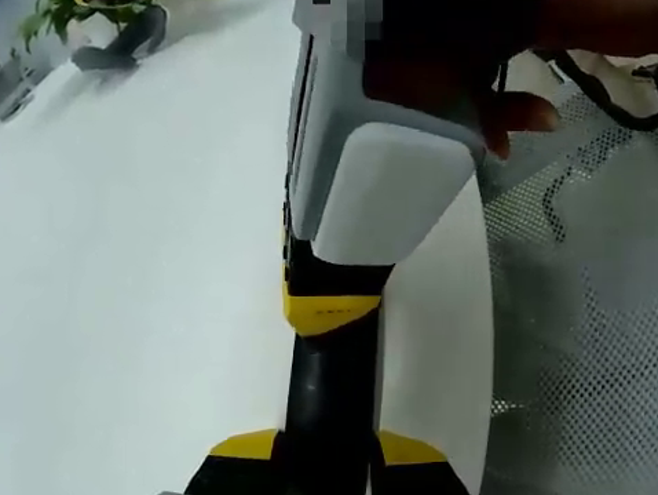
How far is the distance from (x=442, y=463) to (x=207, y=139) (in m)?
0.245

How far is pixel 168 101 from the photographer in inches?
9.46

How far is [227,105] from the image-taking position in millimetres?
230

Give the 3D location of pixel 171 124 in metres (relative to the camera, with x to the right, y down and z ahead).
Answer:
(-0.140, -0.115, 0.219)

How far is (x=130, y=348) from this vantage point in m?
0.129

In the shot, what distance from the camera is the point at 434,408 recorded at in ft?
0.394

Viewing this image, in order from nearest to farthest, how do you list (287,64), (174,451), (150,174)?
(174,451) → (150,174) → (287,64)

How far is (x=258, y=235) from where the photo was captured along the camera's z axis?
0.541ft

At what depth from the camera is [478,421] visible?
0.116m

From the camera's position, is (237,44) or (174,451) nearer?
(174,451)

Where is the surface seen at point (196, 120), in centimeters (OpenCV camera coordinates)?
(-11.4, -11.4, 22.0)

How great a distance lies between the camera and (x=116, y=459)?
0.316ft

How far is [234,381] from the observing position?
0.413ft

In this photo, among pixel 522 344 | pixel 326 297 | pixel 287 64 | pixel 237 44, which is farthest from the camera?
pixel 237 44

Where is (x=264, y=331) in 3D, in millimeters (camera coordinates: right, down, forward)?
(-32, 41, 139)

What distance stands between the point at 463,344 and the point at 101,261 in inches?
9.08

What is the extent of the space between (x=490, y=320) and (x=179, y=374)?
0.170 m

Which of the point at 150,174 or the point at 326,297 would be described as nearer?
the point at 326,297

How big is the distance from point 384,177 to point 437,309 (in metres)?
0.124

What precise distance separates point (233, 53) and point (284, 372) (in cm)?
36.2

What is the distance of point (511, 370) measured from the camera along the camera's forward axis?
0.141 m

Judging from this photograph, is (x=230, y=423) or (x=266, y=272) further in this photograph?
(x=266, y=272)

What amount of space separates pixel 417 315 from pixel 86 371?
0.655 ft
